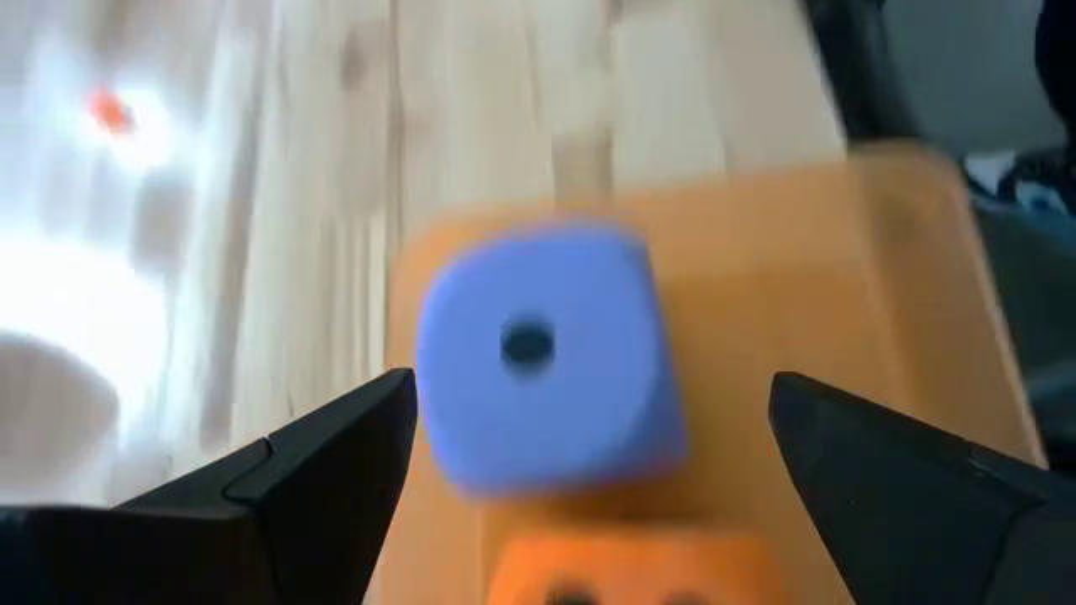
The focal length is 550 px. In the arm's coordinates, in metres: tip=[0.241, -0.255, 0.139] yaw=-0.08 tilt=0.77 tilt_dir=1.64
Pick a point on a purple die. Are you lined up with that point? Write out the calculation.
Purple die: pixel (547, 357)
Going straight down, the gripper lands at: (603, 442)
Error right in the picture ≈ -0.016 m
Error up in the picture ≈ 0.025 m
Picture right, in the arm's axes = (cos(yaw), sin(yaw)) = (cos(-0.08), sin(-0.08)) = (0.997, -0.080)
Picture up, in the arm's axes = (-sin(yaw), cos(yaw)) = (0.080, 0.997)
Move = error right × picture right + error up × picture up = -0.016 × (0.997, -0.080) + 0.025 × (0.080, 0.997) = (-0.014, 0.026) m
Target = tip + move = (0.241, -0.255) + (-0.014, 0.026) = (0.227, -0.229) m
Distance to move = √((-0.014)² + 0.026²) = 0.030 m
Lined up (within 0.02 m)? 0.030 ≥ 0.02, so no
